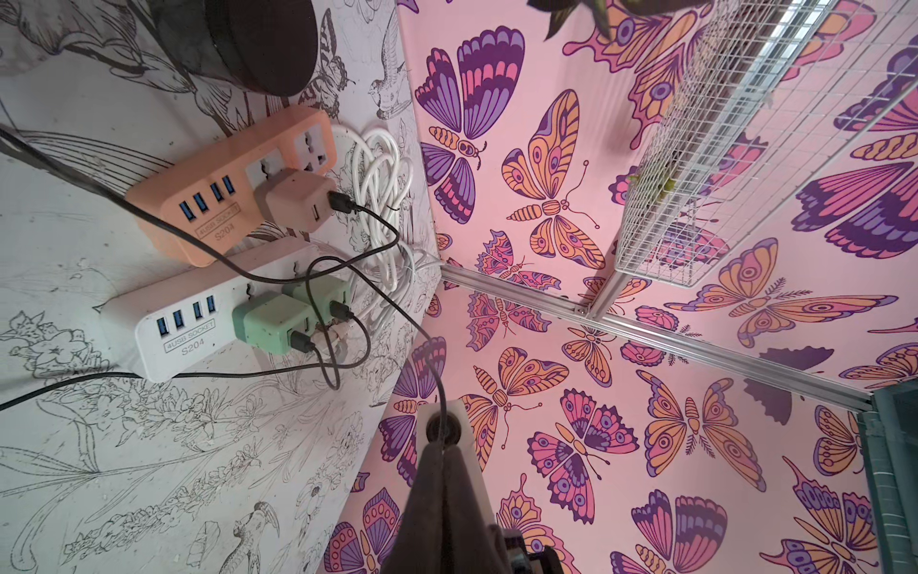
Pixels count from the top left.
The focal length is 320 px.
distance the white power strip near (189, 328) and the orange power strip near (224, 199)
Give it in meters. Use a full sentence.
distance from the white power strip near (189, 328) to the orange power strip near (224, 199) is roughly 0.086 meters
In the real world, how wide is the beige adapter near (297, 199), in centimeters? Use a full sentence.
The real width of the beige adapter near (297, 199) is roughly 5.3 centimeters.
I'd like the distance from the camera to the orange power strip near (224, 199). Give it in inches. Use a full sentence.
Relative to the camera, the orange power strip near (224, 199) sits at a depth of 8.6 inches.
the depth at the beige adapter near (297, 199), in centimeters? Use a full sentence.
The range from the camera to the beige adapter near (297, 199) is 22.8 centimeters.
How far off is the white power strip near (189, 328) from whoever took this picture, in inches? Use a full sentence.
The distance between the lens and the white power strip near (189, 328) is 8.6 inches.
